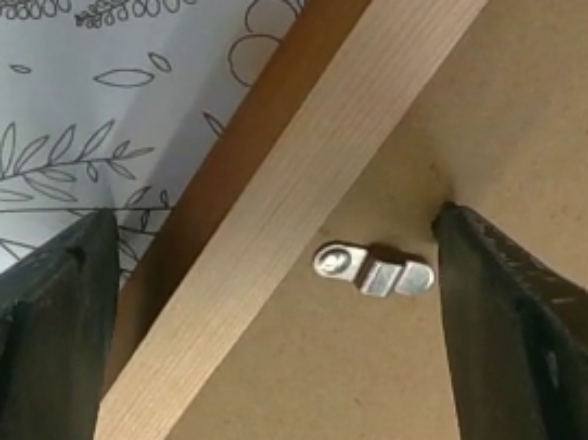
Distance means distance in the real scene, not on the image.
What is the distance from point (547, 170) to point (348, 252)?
0.125 feet

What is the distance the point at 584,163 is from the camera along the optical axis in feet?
0.494

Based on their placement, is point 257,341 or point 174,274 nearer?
point 174,274

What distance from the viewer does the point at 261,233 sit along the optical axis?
0.133 meters

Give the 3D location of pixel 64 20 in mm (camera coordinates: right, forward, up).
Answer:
(-35, 128, 31)

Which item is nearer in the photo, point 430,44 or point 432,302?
point 430,44

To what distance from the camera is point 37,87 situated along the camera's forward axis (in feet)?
0.438

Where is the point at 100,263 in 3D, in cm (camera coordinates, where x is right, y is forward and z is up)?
(-3.1, 13.7, -0.7)

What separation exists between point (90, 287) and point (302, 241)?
0.110 feet

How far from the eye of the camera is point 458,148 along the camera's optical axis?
144 millimetres

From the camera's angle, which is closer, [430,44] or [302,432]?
[430,44]

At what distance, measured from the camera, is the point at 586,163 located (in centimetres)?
15.1

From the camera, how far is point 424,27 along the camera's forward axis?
0.386 feet

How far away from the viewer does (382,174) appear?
0.145 metres

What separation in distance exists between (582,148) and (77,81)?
87mm

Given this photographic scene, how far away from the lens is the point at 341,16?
120 millimetres

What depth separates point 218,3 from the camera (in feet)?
0.429

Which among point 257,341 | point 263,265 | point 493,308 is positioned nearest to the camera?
point 493,308

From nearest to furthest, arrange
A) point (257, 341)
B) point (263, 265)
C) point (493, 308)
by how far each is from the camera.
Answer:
point (493, 308), point (263, 265), point (257, 341)

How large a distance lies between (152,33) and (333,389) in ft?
0.265

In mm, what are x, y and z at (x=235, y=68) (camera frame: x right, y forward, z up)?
(-10, 138, 25)

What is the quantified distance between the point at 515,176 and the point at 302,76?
0.047 m

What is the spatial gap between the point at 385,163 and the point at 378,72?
2.6cm
